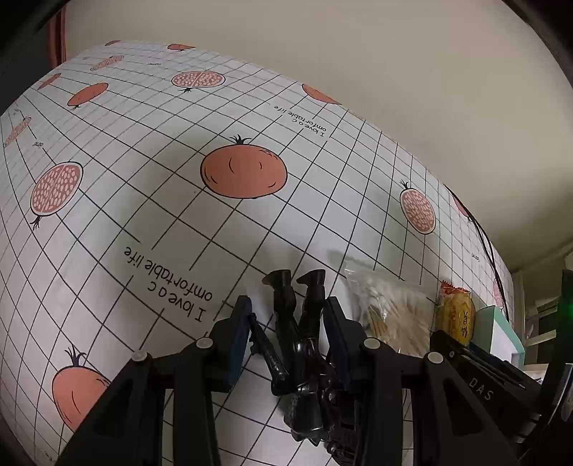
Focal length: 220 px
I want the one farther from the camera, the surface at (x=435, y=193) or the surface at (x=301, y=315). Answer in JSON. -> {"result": "surface at (x=435, y=193)"}
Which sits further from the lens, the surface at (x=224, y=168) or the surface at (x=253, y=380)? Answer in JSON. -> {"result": "surface at (x=224, y=168)"}
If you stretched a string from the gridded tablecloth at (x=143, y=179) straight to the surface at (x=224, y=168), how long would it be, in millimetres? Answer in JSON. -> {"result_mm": 67}
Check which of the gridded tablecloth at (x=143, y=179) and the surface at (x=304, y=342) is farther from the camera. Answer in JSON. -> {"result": "gridded tablecloth at (x=143, y=179)"}
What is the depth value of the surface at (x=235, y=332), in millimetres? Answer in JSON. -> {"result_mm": 82}
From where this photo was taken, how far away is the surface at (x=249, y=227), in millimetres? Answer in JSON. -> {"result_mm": 151}
